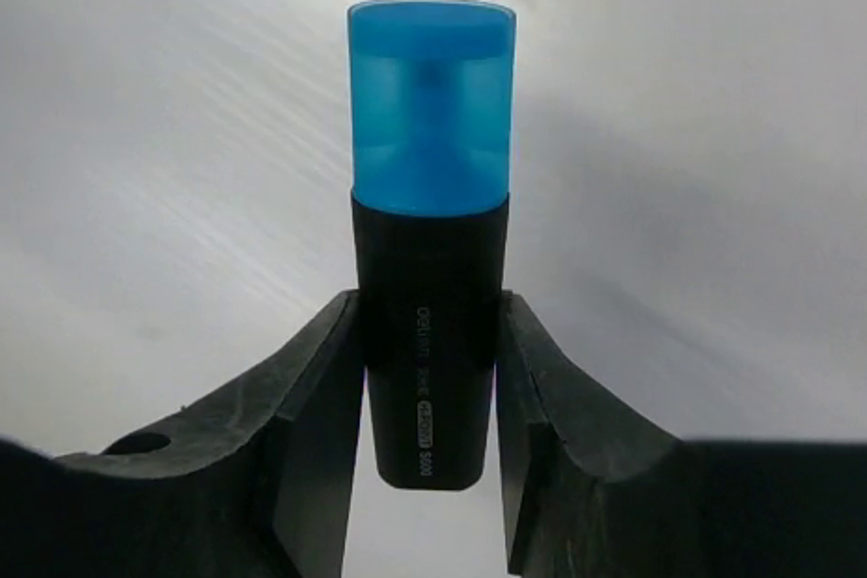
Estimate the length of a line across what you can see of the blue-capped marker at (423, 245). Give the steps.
Actual size ≈ 2.6 cm
Edge pixels: (357, 245), (504, 245)
Size in pixels = 504 − 357 = 147 px
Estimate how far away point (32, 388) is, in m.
0.27
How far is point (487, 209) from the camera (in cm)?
12.3
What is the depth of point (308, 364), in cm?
10.3
